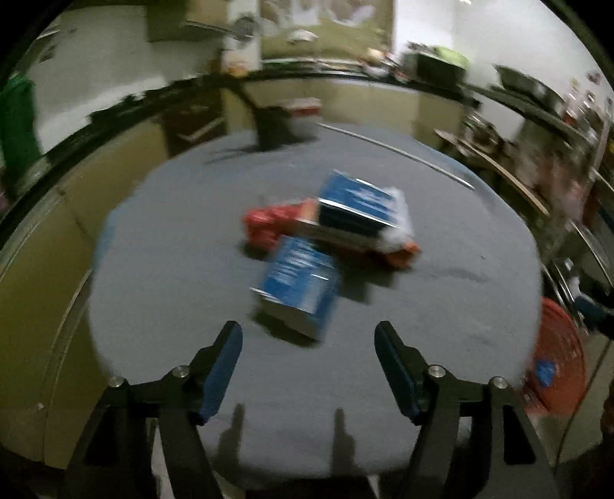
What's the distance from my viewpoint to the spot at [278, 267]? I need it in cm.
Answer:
21.9 centimetres
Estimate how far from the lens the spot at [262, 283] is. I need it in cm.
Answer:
20.6 centimetres
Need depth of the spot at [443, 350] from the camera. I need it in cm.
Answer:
19.0 centimetres
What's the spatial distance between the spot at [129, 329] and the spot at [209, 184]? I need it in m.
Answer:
0.308 metres
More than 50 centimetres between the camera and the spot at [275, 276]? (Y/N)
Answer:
N
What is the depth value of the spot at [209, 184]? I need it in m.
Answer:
0.418 metres
